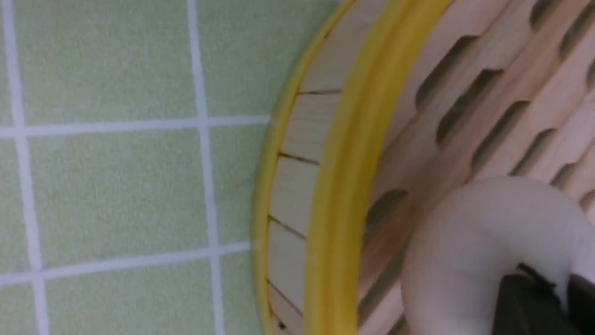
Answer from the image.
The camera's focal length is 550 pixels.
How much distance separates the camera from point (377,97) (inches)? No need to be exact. 5 in.
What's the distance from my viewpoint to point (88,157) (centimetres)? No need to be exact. 16 cm.
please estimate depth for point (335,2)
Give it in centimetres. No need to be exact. 18 cm.
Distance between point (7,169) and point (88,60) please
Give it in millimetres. 37 mm.
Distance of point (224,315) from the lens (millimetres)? 173 mm.
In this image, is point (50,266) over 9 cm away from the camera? Yes.
